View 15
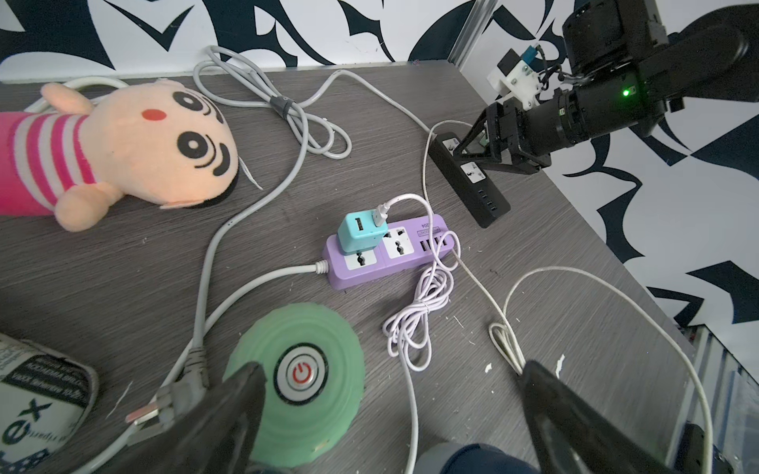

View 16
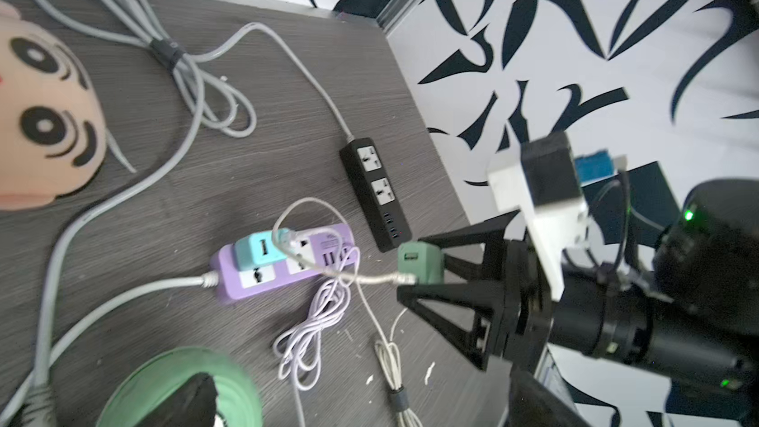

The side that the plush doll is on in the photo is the left.
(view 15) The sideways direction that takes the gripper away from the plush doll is right.
